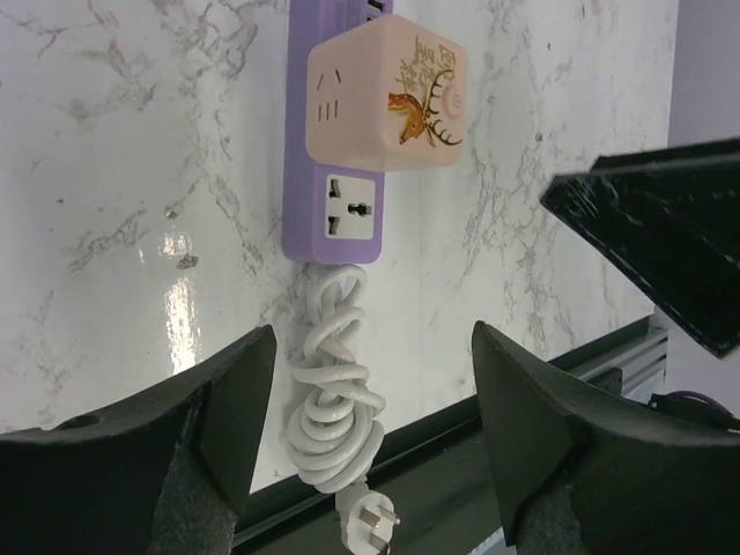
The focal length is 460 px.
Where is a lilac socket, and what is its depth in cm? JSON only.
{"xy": [317, 20], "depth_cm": 22.7}
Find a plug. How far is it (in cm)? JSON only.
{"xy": [365, 509], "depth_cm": 25.9}
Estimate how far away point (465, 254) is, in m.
0.370
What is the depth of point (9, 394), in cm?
18.5
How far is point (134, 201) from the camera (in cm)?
20.7
